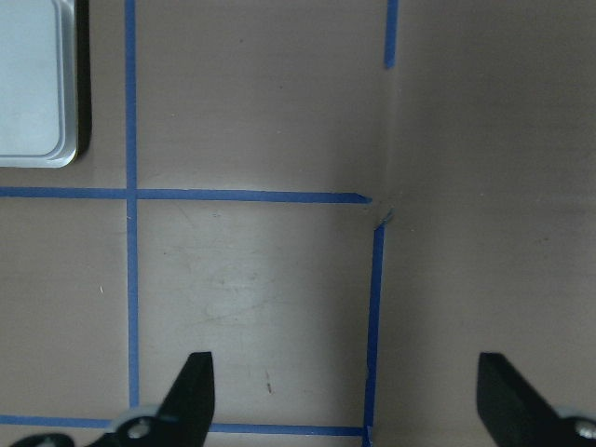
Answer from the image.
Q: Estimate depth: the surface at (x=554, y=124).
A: about 40.9 cm
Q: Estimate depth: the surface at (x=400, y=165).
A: about 41.3 cm
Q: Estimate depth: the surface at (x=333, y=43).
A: about 39.9 cm
